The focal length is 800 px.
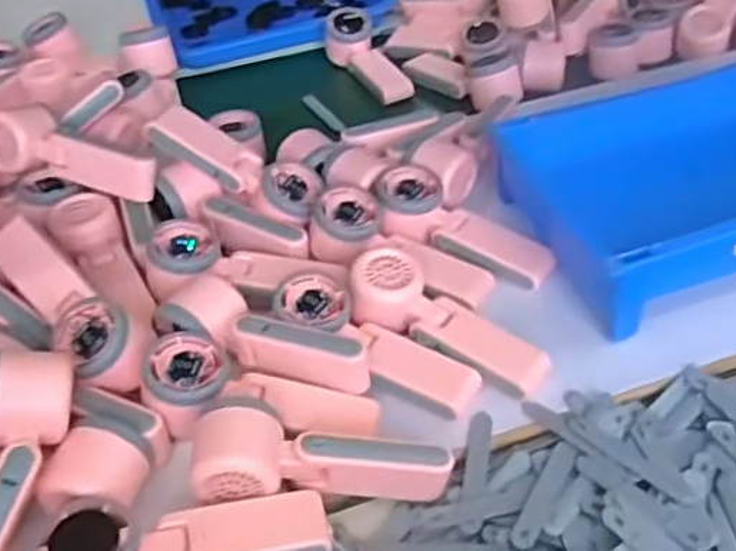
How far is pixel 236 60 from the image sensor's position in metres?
0.986

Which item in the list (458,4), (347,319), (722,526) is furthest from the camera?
(458,4)

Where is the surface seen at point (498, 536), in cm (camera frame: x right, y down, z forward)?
(8.2, 16.5, 50.1)

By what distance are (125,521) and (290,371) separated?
0.160m

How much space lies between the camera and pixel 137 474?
50.6cm

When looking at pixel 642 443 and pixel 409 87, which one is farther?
pixel 409 87

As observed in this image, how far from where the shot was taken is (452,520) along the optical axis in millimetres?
520

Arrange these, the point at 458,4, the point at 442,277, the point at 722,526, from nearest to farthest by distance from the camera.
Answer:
the point at 722,526
the point at 442,277
the point at 458,4

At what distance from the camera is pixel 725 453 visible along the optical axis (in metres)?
0.531

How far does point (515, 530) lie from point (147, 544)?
8.86 inches

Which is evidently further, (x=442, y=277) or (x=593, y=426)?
(x=442, y=277)

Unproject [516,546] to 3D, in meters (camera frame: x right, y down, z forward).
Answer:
(0.092, 0.167, 0.491)

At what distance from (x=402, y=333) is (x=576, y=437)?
0.489ft

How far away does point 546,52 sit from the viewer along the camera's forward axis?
90.9cm

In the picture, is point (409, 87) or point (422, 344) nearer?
point (422, 344)

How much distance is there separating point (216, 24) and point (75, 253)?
0.541 meters

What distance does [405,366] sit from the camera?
23.03 inches

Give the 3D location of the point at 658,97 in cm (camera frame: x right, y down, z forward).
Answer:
(28.4, -17.4, 77.5)

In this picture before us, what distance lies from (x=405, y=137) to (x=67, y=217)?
1.034ft

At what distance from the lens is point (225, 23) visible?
109.2cm

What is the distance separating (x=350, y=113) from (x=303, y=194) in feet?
1.117

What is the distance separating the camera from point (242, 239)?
691 millimetres

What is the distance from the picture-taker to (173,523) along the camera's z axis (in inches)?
18.90
